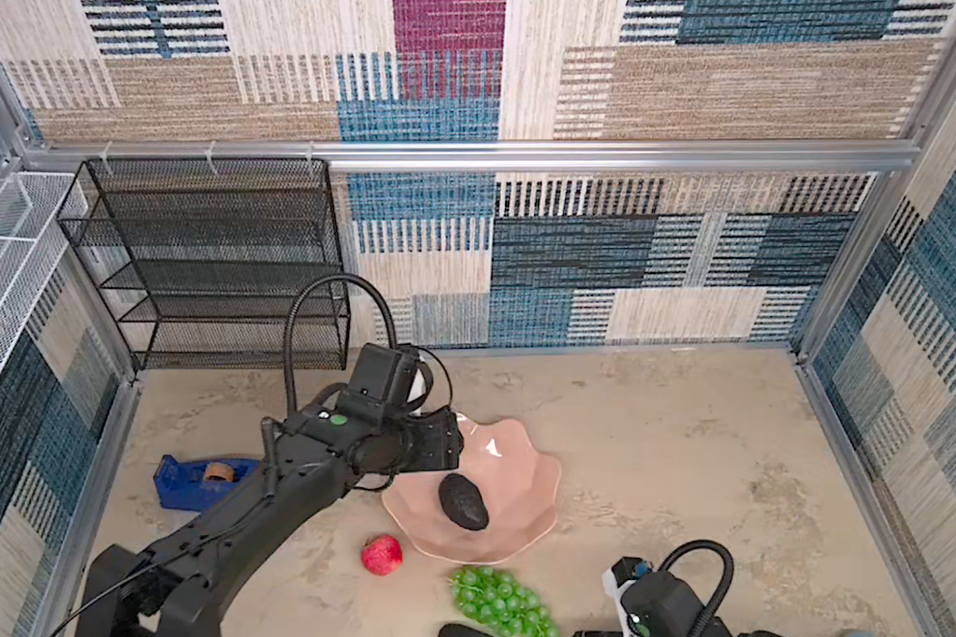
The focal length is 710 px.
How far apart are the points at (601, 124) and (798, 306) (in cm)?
51.4
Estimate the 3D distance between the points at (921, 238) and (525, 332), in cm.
58.9
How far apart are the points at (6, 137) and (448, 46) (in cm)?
58.1
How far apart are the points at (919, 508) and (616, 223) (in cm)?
59.5
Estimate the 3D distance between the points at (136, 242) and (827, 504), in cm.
110.1
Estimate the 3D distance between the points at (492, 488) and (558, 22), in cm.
61.4
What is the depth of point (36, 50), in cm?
86.0
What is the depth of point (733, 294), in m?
1.19
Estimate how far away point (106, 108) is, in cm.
91.6
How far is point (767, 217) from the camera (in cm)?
108.0
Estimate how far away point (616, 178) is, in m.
1.03
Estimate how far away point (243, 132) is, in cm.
95.4
